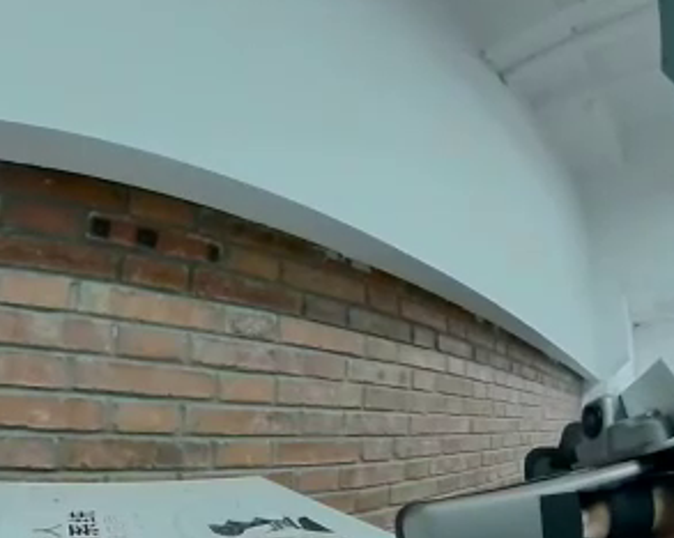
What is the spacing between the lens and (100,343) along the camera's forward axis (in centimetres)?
41.3

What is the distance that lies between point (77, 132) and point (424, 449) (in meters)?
1.02

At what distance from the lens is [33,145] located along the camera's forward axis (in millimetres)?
350

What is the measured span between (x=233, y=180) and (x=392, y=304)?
53.7 cm

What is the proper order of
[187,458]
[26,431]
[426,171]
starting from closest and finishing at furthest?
[26,431] → [187,458] → [426,171]

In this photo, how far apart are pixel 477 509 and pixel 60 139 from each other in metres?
0.53

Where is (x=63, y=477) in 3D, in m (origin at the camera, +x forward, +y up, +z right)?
(0.310, -0.270, -0.361)

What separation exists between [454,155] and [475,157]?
0.17 m

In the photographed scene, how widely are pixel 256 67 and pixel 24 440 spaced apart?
0.71 metres

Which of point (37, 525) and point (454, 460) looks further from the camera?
point (454, 460)

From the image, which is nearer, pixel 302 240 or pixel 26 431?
pixel 26 431

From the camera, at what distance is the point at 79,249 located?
1.425ft

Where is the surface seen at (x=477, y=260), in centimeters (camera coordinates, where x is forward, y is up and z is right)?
(100.9, 3.2, 38.2)

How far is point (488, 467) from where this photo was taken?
1178 mm

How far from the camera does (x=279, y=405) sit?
23.62 inches

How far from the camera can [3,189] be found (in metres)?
0.38

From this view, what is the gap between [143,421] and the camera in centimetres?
41.9

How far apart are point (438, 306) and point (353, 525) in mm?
845

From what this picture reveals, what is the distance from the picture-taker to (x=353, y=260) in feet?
2.76

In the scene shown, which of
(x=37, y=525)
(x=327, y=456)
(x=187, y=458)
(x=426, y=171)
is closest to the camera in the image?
(x=37, y=525)

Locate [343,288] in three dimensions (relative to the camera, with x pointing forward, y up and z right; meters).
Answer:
(0.796, -0.042, 0.016)

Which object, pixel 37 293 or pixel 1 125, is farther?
pixel 37 293

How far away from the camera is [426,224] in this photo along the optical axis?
2.784 ft
